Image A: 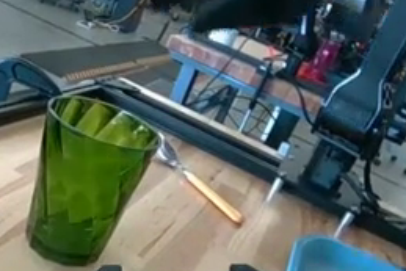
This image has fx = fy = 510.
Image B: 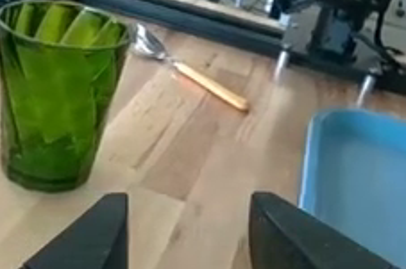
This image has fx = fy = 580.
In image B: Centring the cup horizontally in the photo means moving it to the right.
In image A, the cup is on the left.
